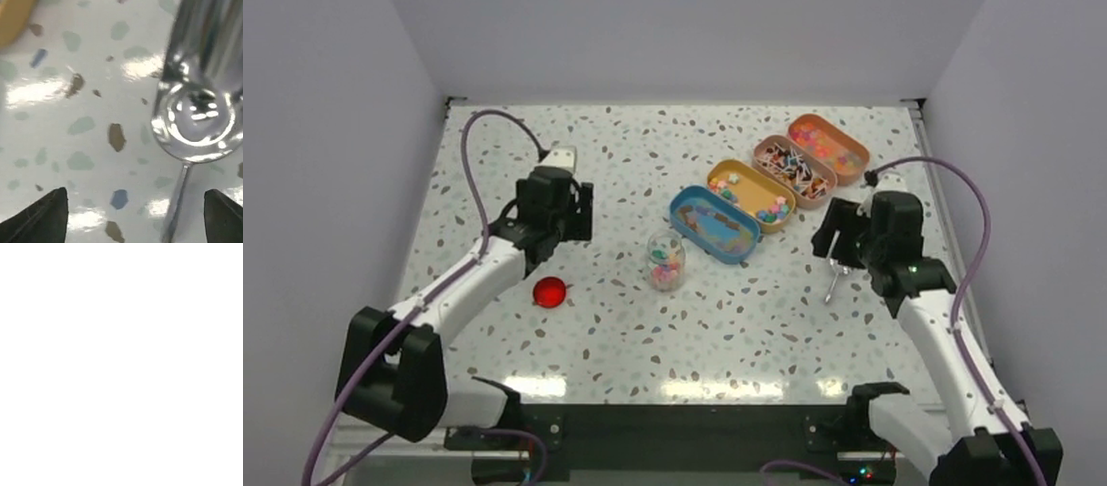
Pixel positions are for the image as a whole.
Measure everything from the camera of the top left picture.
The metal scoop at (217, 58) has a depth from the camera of 19 centimetres.
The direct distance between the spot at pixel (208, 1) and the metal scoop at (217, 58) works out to 3 centimetres.
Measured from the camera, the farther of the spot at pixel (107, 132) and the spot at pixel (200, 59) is the spot at pixel (107, 132).
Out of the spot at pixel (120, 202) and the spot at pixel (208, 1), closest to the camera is the spot at pixel (208, 1).
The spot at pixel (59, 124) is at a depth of 27 centimetres.
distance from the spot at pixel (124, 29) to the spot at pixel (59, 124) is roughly 8 centimetres
